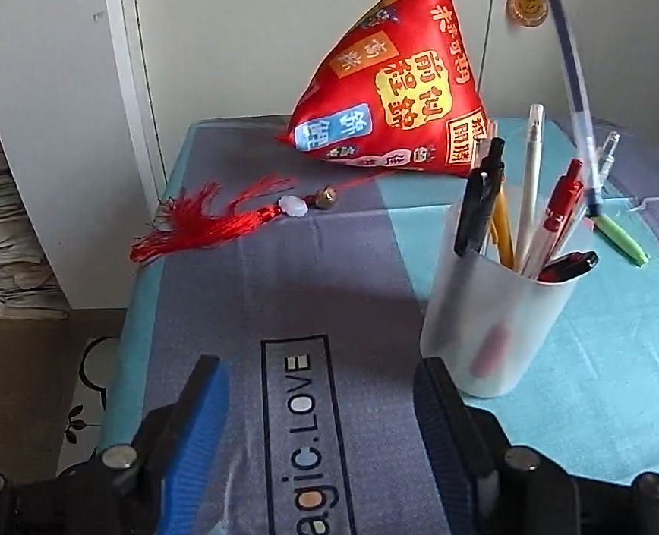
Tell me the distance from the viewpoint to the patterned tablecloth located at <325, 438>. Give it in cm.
It's roughly 22.4 centimetres from the lens.
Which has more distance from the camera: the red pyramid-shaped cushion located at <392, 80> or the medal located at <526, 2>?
That would be the medal.
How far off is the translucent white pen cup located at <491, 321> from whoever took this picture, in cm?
It's roughly 20.1 centimetres from the lens.
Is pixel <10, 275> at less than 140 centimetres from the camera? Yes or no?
yes
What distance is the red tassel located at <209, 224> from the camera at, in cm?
The red tassel located at <209, 224> sits about 33.7 centimetres away.
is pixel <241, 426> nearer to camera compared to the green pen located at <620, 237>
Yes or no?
yes
